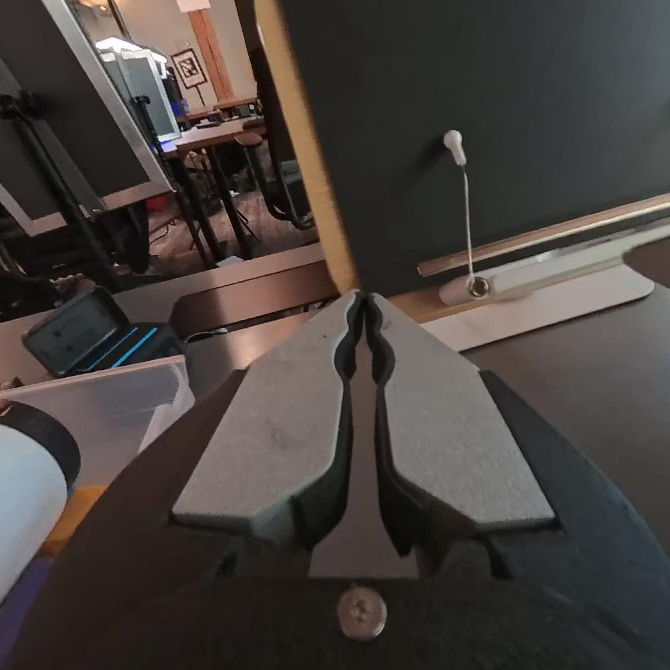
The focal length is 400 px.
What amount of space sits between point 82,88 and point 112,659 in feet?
2.228

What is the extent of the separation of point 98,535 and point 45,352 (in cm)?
31.4

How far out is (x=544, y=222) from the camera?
0.240m

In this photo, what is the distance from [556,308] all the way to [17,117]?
0.668 meters

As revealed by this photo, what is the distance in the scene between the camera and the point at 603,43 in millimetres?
238

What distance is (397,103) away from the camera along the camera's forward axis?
23.2 centimetres

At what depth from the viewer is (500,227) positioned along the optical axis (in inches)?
9.40

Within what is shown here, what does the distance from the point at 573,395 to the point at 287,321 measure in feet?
0.874

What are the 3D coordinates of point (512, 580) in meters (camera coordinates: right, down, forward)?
(0.025, 0.035, 0.055)

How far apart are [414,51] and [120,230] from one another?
207.9 centimetres

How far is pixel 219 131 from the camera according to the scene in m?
2.075

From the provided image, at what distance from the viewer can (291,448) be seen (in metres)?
0.077

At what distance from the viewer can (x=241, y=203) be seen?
12.011 feet

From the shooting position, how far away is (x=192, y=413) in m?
0.086

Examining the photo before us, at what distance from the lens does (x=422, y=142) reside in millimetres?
234

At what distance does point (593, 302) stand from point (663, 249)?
20.8cm

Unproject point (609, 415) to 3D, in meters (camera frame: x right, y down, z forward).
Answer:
(0.175, 0.050, 0.241)

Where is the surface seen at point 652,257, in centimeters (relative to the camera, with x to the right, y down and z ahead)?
(12.4, -3.0, 14.6)
